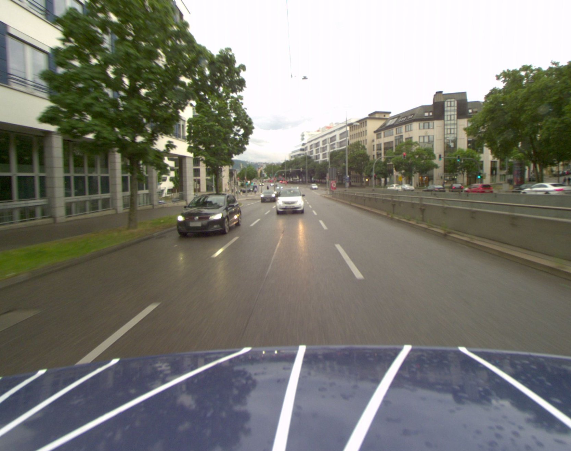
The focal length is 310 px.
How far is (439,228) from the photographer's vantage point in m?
9.82

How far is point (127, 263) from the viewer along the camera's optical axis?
7.71 metres

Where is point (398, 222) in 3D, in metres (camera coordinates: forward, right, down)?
(12.34, 4.58, -0.12)

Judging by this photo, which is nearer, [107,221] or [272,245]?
[272,245]

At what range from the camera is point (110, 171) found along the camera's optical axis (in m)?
22.6

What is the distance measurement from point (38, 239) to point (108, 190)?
39.0 ft

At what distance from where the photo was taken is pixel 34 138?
16.1 meters

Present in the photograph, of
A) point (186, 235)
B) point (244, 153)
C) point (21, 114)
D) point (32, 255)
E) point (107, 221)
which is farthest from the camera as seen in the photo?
point (244, 153)

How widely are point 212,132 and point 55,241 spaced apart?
1407 centimetres

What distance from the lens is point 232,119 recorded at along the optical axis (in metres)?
24.0

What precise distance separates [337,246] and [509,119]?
3755 centimetres

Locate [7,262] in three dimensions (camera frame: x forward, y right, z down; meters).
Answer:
(7.86, -6.49, 0.83)

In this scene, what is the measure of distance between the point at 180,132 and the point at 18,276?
29.1 metres

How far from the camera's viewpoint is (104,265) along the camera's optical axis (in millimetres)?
7790

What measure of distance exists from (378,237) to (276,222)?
20.7 feet

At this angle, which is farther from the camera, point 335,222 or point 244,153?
point 244,153

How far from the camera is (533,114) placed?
31.5 meters

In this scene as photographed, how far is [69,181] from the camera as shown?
61.5 ft

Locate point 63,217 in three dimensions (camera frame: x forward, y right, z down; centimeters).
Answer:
(1570, -1061, -48)

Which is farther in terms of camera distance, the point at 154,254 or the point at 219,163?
the point at 219,163

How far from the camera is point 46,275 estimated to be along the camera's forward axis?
665 cm

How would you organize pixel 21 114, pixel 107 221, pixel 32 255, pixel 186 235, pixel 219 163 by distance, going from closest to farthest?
pixel 32 255 < pixel 186 235 < pixel 21 114 < pixel 107 221 < pixel 219 163

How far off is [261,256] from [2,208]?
11541 mm
